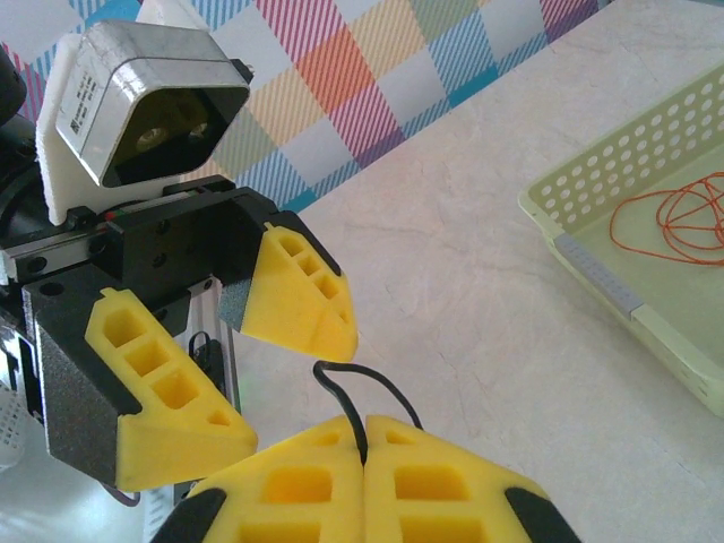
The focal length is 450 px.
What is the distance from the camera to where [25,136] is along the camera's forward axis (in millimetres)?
187

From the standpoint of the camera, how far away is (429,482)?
0.234 ft

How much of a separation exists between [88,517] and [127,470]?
0.527 m

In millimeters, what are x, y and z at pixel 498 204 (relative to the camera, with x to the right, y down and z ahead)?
(157, -76, 492)

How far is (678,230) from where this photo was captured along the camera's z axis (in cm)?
37.1

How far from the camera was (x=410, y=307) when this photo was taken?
0.468 meters

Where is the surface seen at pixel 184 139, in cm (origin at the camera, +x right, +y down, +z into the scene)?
(-5.4, -4.2, 14.0)

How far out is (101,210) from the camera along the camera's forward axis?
16.2 cm

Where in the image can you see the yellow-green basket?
[617,277]

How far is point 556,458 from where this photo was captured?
32.1cm

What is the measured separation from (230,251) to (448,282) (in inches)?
12.04

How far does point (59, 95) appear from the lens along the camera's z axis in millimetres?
119

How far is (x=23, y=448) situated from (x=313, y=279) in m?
0.709

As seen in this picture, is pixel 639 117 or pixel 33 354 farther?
pixel 639 117

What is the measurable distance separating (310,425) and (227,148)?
0.416 meters

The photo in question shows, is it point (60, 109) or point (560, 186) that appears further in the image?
point (560, 186)

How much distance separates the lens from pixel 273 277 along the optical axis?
189 millimetres

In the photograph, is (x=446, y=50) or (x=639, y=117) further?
(x=446, y=50)
